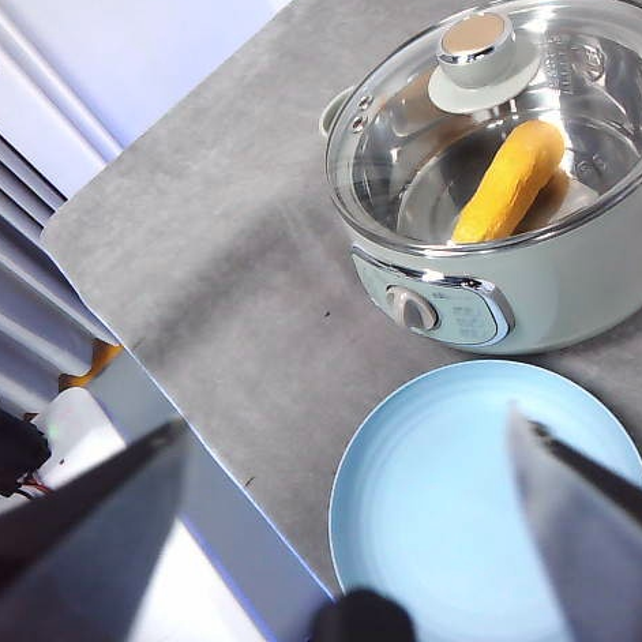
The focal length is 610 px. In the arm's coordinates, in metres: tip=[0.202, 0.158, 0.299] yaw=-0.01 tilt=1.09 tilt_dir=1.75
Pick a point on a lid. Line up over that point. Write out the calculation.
Lid: at (592, 63)
Spot straight below the gripper: below the image
Gap right in the image ≈ 0.123 m
Gap up in the image ≈ 0.351 m
Image right, in the arm's axes = (cos(yaw), sin(yaw)) = (cos(-0.01), sin(-0.01)) = (1.000, -0.010)
Image up, in the arm's axes = (-sin(yaw), cos(yaw)) = (0.010, 1.000)
Move = gap right × image right + gap up × image up = 0.123 × (1.000, -0.010) + 0.351 × (0.010, 1.000) = (0.127, 0.350) m
Goal = tip + move = (0.202, 0.158) + (0.127, 0.350) = (0.329, 0.508) m
Distance to move = √(0.127² + 0.350²) = 0.372 m
Lined up to begin with (within 0.02 m)? 0.372 ≥ 0.02, so no
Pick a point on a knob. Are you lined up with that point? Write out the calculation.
Knob: at (413, 311)
Spot straight below the gripper: below the image
Gap right in the image ≈ -0.025 m
Gap up in the image ≈ 0.192 m
Image right, in the arm's axes = (cos(yaw), sin(yaw)) = (cos(-0.01), sin(-0.01)) = (1.000, -0.010)
Image up, in the arm's axes = (-sin(yaw), cos(yaw)) = (0.010, 1.000)
Move = gap right × image right + gap up × image up = -0.025 × (1.000, -0.010) + 0.192 × (0.010, 1.000) = (-0.023, 0.192) m
Goal = tip + move = (0.202, 0.158) + (-0.023, 0.192) = (0.179, 0.350) m
Distance to move = √((-0.023)² + 0.192²) = 0.193 m
Lined up (within 0.02 m)? 0.193 ≥ 0.02, so no
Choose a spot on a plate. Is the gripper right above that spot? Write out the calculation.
Plate: at (428, 526)
Spot straight below the gripper: below the image
Gap right in the image ≈ -0.043 m
Gap up in the image ≈ 0.083 m
Image right, in the arm's axes = (cos(yaw), sin(yaw)) = (cos(-0.01), sin(-0.01)) = (1.000, -0.010)
Image up, in the arm's axes = (-sin(yaw), cos(yaw)) = (0.010, 1.000)
Move = gap right × image right + gap up × image up = -0.043 × (1.000, -0.010) + 0.083 × (0.010, 1.000) = (-0.042, 0.083) m
Goal = tip + move = (0.202, 0.158) + (-0.042, 0.083) = (0.160, 0.241) m
Distance to move = √((-0.042)² + 0.083²) = 0.093 m
Lined up (within 0.02 m)? 0.093 ≥ 0.02, so no
